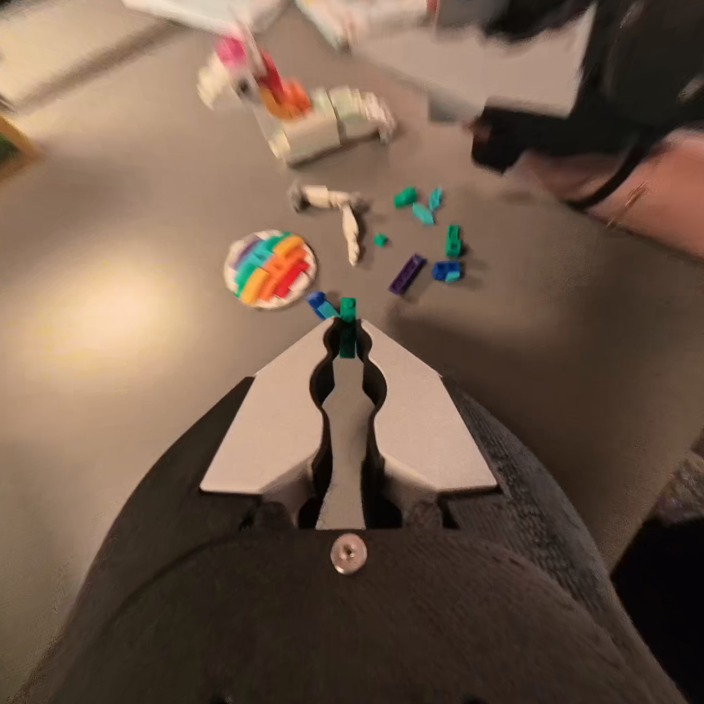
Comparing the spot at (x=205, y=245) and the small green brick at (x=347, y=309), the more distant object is the spot at (x=205, y=245).
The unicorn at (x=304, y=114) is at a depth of 0.222m.
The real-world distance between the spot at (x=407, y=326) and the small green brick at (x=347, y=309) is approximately 0.064m.
